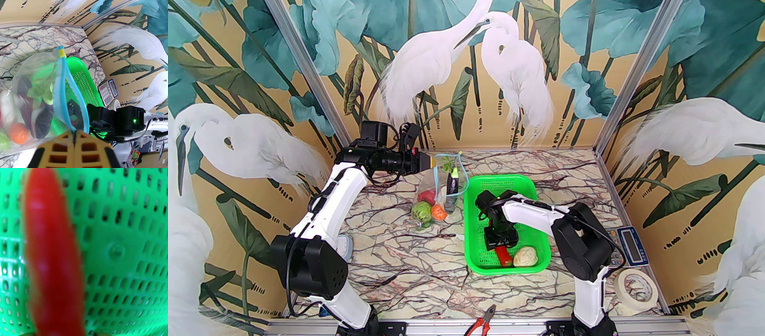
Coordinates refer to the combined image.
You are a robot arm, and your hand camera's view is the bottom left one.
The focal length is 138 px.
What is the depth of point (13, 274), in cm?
6.9
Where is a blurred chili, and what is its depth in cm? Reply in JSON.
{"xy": [53, 270], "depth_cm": 6.0}
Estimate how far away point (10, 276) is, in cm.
7.0
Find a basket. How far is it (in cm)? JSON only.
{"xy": [132, 257], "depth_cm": 6.7}
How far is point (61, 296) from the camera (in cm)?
6.3
